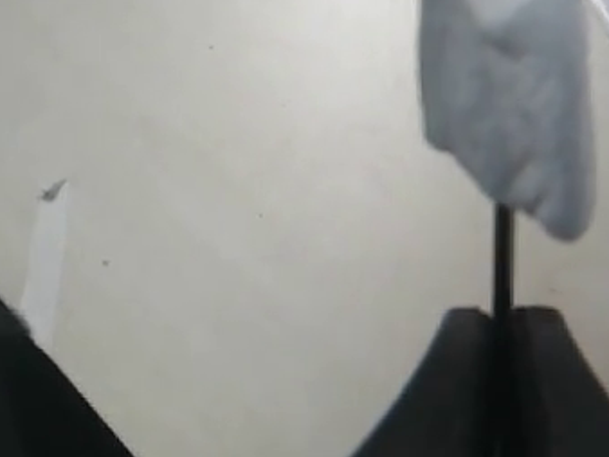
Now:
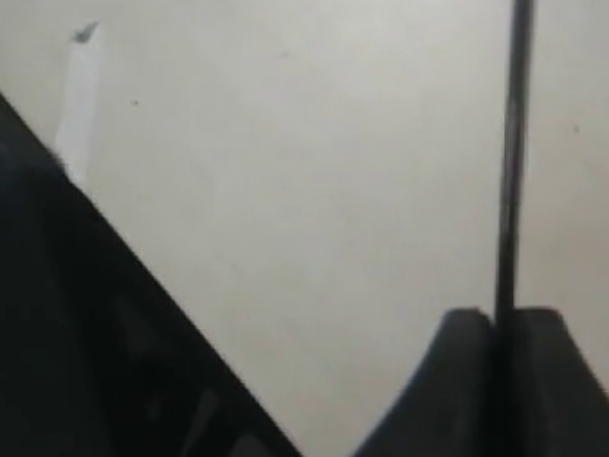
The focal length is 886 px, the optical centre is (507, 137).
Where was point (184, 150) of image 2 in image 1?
[156, 312]
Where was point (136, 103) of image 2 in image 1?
[105, 264]
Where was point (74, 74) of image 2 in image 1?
[40, 234]
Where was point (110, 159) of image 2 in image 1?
[78, 321]
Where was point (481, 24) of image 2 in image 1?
[456, 189]
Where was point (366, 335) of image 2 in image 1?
out of view
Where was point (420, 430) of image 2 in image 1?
on the gripper
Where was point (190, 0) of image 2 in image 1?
[161, 161]
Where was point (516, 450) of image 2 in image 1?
on the gripper
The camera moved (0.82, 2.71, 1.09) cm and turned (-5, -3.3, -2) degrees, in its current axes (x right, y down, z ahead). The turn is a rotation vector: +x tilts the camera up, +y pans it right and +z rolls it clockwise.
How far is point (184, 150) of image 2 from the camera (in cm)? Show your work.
Match in image 1: (156, 312)
Lens distortion: small
Without the rotation = (156, 312) rotated by (5, 3.3, 2) degrees = (213, 219)
Shift in y = 219 - 150 = 69 px
Pixels from centre = 219 - 137 = 82 px
Depth = (focal length * move down - pixels from centre * move ahead) / shift = (886 * 2.71 - 82 * 1.09) / 69 = (2401.06 - 89.38) / 69 = 2311.68 / 69 = 33.5 cm
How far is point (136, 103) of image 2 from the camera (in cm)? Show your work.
Match in image 1: (105, 264)
Lens distortion: small
Without the rotation = (105, 264) rotated by (5, 3.3, 2) degrees = (165, 171)
Shift in y = 171 - 103 = 68 px
Pixels from centre = 171 - 137 = 34 px
Depth = (focal length * move down - pixels from centre * move ahead) / shift = (886 * 2.71 - 34 * 1.09) / 68 = (2401.06 - 37.06) / 68 = 2364 / 68 = 34.8 cm
